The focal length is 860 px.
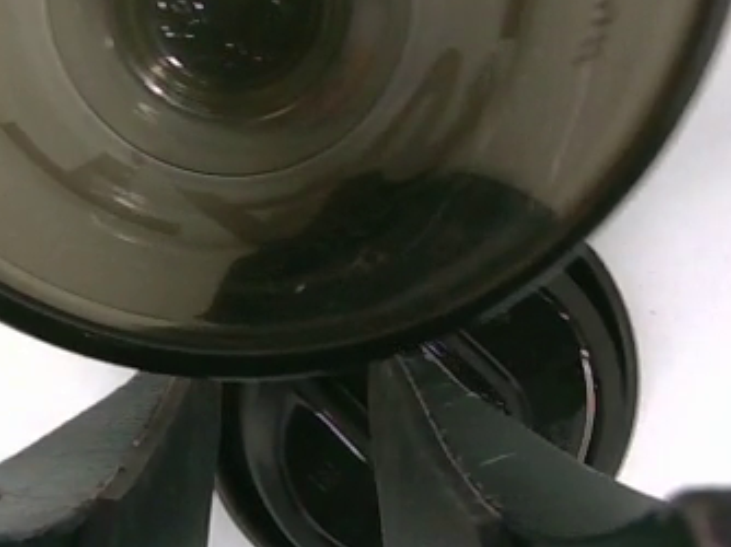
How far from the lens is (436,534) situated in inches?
2.71

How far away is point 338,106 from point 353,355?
0.282 ft

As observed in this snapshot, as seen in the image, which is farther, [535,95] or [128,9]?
[128,9]

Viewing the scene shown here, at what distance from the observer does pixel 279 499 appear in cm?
16.1

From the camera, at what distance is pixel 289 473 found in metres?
0.160

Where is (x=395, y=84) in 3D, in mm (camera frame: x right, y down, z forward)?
(5, -33, 148)

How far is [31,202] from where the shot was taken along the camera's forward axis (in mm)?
89

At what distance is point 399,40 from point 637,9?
0.067 meters

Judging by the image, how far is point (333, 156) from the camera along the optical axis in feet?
0.498

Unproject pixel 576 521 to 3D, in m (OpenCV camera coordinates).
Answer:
(0.017, 0.020, 0.070)

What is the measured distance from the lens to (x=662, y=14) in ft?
0.266

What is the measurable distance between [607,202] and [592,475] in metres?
0.027

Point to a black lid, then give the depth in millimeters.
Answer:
(552,368), 166 millimeters

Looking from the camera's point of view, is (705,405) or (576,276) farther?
(705,405)

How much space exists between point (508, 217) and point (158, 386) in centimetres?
5.1

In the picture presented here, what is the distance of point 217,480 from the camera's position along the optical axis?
0.532 ft

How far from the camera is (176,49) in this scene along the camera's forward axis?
0.151 m

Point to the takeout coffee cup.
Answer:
(213, 16)

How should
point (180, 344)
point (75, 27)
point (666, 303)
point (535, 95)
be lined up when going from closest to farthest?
1. point (180, 344)
2. point (535, 95)
3. point (75, 27)
4. point (666, 303)
